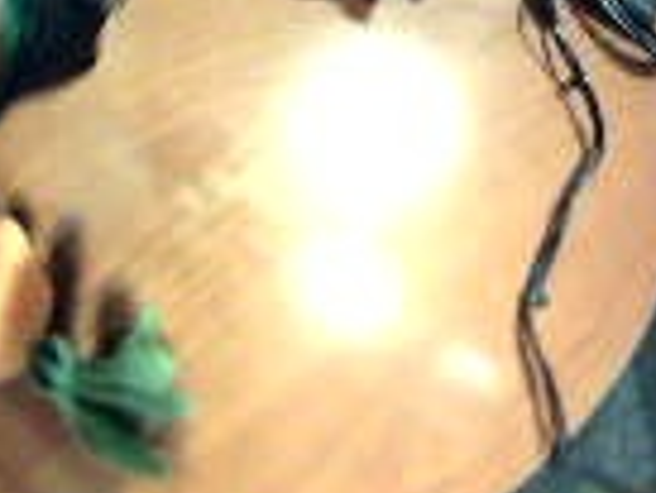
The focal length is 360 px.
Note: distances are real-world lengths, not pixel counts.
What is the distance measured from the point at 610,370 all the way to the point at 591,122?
0.171m

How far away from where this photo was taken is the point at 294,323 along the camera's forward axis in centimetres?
16.1

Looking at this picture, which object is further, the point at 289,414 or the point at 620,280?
the point at 620,280

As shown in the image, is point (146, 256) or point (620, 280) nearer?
point (146, 256)

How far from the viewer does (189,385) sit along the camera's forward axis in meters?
0.151

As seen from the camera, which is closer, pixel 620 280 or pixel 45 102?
pixel 45 102

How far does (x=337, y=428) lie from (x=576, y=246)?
17.6 cm

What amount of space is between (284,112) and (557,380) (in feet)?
0.720

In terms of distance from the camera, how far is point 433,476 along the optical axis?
176 millimetres

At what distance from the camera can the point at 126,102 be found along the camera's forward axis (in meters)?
0.146

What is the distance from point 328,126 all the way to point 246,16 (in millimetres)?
67

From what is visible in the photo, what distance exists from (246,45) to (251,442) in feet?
0.615

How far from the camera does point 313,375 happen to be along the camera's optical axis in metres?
0.163

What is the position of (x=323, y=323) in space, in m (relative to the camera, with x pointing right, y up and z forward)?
(-0.002, -0.035, 0.164)

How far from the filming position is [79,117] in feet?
0.463

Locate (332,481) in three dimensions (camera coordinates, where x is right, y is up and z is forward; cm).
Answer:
(0.2, -12.2, 16.5)

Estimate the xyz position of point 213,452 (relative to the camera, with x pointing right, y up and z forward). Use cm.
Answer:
(-5.7, -9.8, 15.3)

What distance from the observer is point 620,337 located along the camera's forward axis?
0.662 ft

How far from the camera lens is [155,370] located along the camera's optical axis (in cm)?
13.6

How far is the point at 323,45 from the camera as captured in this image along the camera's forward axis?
0.164 m

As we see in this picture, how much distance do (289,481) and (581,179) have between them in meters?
0.236
